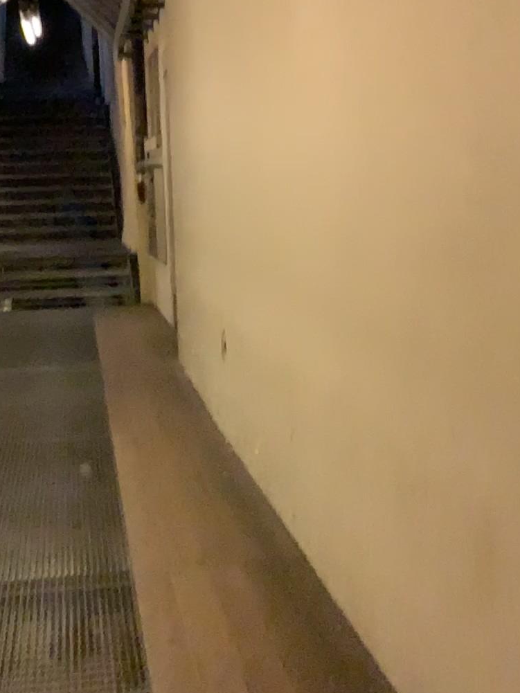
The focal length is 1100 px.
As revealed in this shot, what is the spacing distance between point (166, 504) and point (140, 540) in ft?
1.52

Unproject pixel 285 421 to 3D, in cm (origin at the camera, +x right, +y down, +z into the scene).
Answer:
(9, 26, 391)

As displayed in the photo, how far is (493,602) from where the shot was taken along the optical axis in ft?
6.88

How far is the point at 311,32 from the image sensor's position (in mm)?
3245

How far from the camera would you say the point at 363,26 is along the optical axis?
2730 mm

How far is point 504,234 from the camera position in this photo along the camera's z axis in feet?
6.47

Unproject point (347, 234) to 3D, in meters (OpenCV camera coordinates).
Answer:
(0.24, -0.30, 2.99)

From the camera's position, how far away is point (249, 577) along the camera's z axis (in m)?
3.63

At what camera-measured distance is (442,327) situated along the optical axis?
2.31 meters

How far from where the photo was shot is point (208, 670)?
2937 mm

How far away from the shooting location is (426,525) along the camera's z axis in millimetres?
2460

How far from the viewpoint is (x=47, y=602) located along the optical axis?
3.43 metres

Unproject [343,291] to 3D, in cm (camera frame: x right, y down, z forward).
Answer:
(23, -15, 307)
